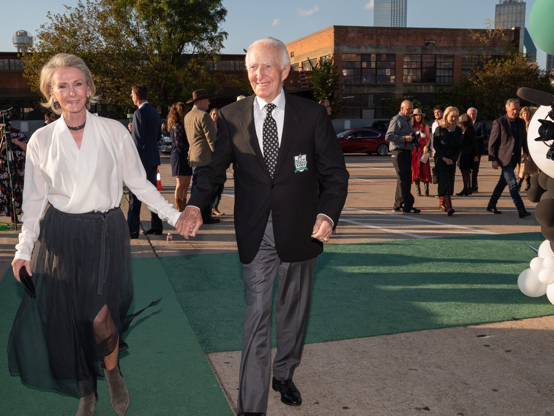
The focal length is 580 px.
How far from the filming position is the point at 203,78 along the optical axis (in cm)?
4210

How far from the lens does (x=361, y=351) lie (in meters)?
4.38

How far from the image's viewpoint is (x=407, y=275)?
21.7 ft

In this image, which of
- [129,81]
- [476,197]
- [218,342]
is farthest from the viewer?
[129,81]

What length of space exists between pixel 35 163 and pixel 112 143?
44 cm

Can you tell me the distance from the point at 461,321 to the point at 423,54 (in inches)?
2088

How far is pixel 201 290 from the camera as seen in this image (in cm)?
603

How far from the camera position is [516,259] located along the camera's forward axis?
7381 millimetres

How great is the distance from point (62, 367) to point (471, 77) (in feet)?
165

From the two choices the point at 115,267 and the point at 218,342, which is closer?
the point at 115,267

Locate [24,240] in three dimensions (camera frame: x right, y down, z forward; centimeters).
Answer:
(-140, 18, 310)

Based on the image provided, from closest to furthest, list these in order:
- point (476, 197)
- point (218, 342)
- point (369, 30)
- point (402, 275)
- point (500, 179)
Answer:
point (218, 342), point (402, 275), point (500, 179), point (476, 197), point (369, 30)

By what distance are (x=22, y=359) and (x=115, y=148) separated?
4.30 feet

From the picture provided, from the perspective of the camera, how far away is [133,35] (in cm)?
4042

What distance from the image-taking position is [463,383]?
3808 millimetres

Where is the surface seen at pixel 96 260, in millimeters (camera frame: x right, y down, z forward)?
(-1009, 295, 3152)

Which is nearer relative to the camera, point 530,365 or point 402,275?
point 530,365

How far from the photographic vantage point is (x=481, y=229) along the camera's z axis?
9.51 metres

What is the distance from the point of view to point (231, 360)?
420 centimetres

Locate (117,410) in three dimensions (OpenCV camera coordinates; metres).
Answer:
(-0.95, 1.20, 3.36)

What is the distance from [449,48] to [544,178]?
5355 centimetres

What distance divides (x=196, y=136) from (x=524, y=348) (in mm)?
6013

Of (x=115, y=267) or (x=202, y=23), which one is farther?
(x=202, y=23)
